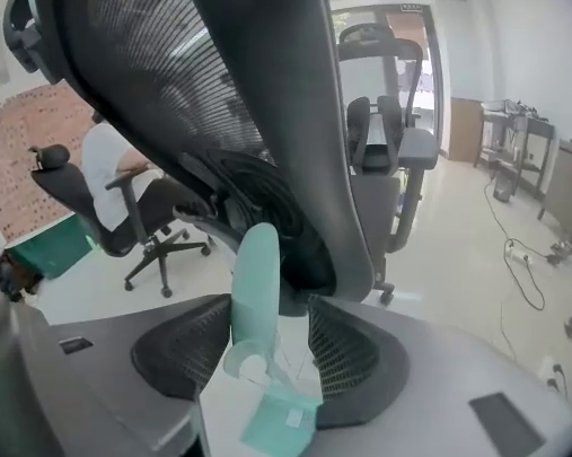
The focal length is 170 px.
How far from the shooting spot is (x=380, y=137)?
0.994 m

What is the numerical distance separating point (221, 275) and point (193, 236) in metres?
0.827

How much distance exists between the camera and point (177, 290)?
1.218m

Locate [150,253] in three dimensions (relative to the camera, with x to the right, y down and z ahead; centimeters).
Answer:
(-123.0, 25.8, 129.7)

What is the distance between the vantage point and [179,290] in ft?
3.998

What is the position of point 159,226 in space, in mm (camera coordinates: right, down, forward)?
(-870, 1, 1003)

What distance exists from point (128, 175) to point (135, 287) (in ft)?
3.780

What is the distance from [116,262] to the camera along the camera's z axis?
1.584 m

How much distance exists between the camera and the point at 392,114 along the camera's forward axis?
905mm

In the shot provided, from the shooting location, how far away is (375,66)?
8.856 ft

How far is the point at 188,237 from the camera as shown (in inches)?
73.70

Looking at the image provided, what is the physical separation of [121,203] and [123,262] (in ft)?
4.439

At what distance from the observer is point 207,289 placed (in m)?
1.235

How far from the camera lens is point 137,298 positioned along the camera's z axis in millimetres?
1147

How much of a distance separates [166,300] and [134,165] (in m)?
1.046

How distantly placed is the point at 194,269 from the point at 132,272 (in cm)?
62.3

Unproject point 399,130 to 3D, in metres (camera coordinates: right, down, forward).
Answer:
(0.788, -0.636, 0.945)
